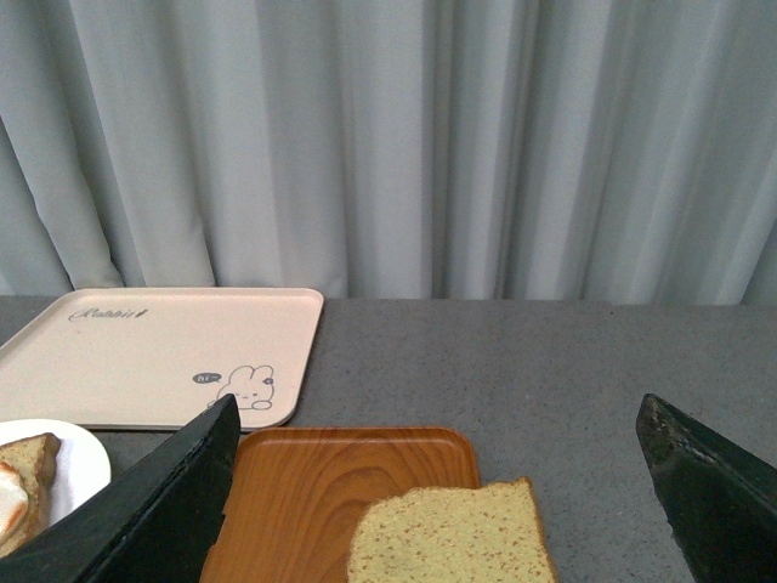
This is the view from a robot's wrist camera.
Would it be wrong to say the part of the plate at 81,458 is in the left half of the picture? no
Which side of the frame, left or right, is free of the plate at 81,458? right
